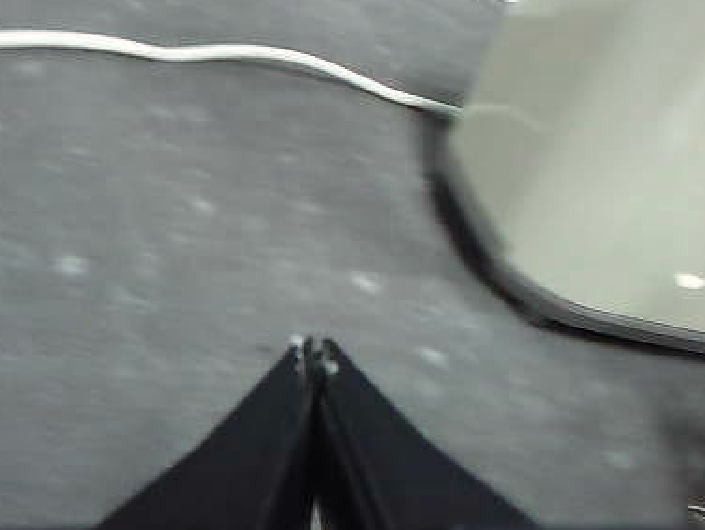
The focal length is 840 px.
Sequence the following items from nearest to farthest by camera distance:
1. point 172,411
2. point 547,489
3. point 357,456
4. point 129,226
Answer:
point 357,456, point 172,411, point 547,489, point 129,226

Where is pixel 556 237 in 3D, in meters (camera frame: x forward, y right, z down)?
(0.360, 0.086, -0.012)

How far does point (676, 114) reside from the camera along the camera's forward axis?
0.320 metres

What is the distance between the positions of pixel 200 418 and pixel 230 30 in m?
0.320

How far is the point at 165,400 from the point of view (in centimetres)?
27.8

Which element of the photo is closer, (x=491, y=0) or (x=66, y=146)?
(x=66, y=146)

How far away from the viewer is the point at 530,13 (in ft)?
1.247

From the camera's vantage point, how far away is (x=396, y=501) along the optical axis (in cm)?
8.6

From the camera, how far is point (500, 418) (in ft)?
1.083

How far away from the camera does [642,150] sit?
1.082 ft

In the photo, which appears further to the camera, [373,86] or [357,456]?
[373,86]

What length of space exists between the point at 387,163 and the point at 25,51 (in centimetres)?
19.8

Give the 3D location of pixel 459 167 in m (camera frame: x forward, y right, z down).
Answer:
(0.423, 0.054, -0.049)

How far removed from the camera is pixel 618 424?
13.97 inches

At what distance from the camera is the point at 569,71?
0.348 m

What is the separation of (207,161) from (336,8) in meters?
0.282

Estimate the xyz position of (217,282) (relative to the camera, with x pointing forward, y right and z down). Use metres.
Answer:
(0.332, -0.053, 0.007)

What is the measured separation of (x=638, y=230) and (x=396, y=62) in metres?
0.284

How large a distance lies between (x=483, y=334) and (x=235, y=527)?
11.66 inches

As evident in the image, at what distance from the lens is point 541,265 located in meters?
0.368

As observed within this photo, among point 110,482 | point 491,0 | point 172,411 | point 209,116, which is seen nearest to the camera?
point 110,482

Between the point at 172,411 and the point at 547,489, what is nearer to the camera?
the point at 172,411

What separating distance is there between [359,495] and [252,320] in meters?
0.237
